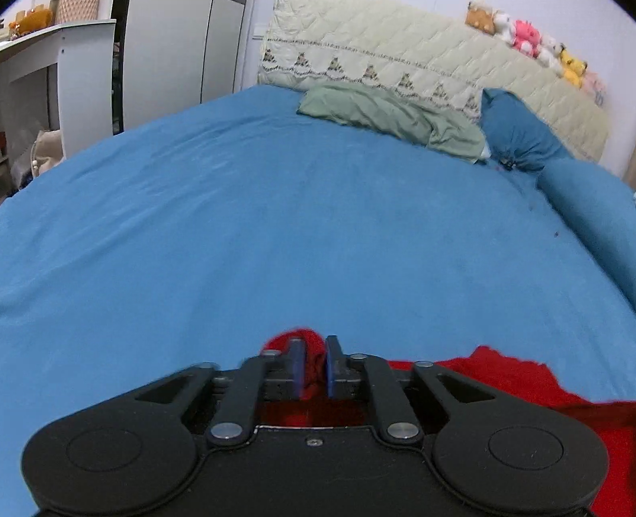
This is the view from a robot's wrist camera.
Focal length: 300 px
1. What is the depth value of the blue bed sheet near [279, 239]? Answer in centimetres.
Maybe 31.0 cm.
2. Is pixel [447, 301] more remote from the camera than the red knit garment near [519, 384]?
Yes
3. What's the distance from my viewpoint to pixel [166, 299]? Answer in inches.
It's roughly 8.6 in from the lens.
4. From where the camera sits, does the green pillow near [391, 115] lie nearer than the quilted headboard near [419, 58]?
Yes
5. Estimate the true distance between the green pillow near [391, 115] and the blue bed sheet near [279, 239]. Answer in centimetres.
About 70.4 cm, straight-line.
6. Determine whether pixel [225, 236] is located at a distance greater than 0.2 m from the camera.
Yes
